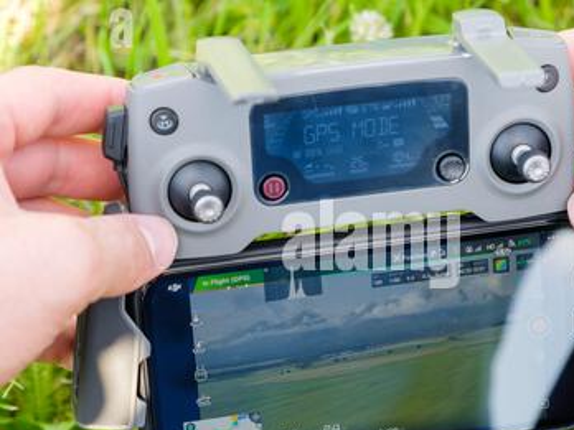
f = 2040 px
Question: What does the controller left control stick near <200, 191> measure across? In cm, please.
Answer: 1.9 centimetres.

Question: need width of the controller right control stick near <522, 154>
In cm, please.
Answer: 2.0 centimetres.

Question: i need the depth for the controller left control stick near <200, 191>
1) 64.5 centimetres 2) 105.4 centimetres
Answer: 1

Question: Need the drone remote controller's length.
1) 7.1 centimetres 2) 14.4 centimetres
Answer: 2

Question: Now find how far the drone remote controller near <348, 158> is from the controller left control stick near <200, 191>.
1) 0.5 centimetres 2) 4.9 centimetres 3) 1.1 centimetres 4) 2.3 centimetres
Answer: 2

